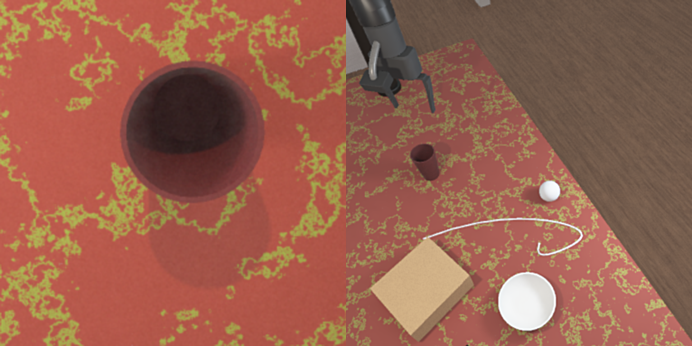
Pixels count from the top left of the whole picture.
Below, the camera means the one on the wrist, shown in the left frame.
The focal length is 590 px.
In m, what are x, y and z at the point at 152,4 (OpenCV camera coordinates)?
(-0.013, -0.107, 0.371)

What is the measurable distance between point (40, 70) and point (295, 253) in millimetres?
214

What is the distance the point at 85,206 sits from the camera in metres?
0.403

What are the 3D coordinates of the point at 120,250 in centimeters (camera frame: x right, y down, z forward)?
(-3.7, 5.4, 41.1)

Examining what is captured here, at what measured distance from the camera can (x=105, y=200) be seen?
1.320 ft

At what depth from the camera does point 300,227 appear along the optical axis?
40.7 centimetres

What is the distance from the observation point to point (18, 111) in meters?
0.387

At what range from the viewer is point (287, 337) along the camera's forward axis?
42.7 centimetres

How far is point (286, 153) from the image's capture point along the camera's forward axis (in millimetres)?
394

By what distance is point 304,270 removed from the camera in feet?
1.359

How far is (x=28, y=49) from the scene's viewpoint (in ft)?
1.239
